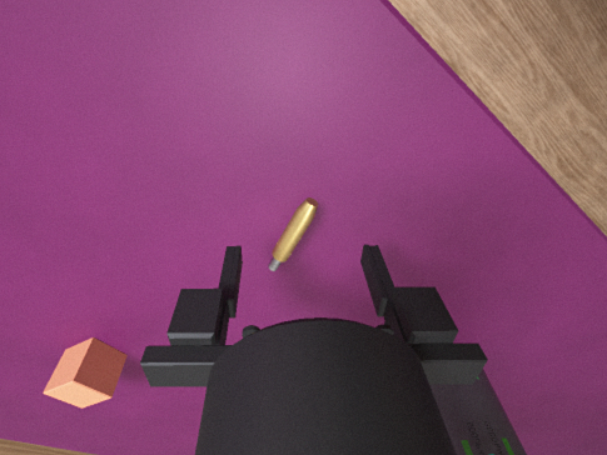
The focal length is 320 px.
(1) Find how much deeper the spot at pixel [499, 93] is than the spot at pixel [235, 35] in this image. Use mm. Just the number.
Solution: 649
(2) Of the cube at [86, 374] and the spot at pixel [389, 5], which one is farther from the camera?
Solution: cube at [86, 374]
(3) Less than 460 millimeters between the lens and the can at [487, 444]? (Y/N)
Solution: Y
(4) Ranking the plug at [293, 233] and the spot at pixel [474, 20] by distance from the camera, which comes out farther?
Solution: spot at pixel [474, 20]
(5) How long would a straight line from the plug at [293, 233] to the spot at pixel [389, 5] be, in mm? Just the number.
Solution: 97
